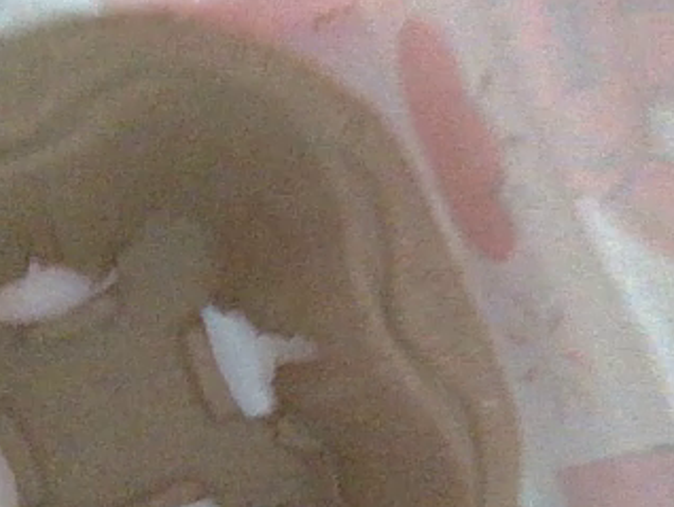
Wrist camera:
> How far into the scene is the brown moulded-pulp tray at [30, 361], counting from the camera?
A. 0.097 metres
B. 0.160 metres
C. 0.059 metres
B. 0.160 metres
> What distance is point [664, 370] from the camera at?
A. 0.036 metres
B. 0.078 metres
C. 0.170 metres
C. 0.170 metres
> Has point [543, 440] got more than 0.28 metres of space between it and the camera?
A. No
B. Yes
A. No
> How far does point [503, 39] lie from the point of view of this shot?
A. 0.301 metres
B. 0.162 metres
B. 0.162 metres
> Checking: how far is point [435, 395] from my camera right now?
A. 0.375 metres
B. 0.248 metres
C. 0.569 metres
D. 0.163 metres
D. 0.163 metres
